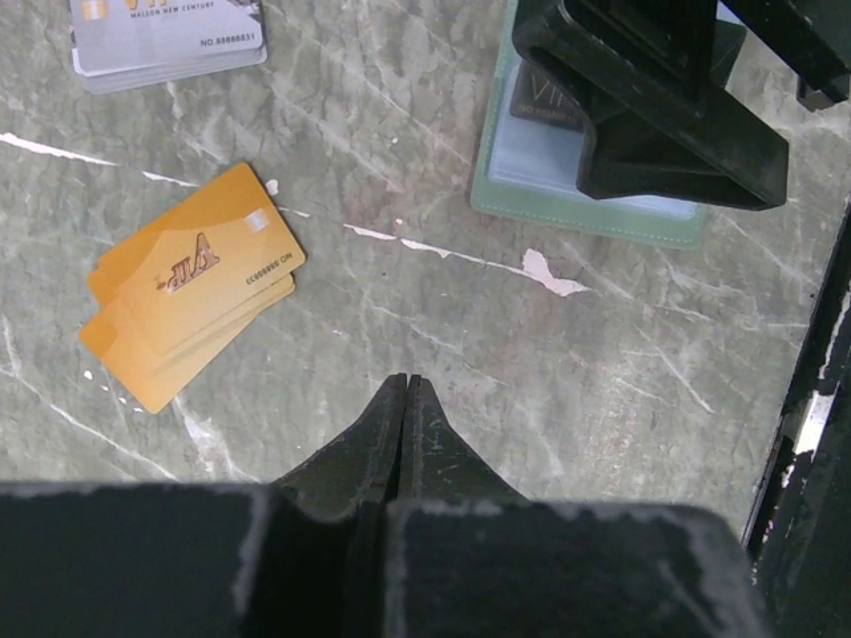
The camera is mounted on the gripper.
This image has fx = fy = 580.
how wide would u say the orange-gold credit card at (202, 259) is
5.6 centimeters.

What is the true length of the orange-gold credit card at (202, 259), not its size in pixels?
8.5 centimeters.

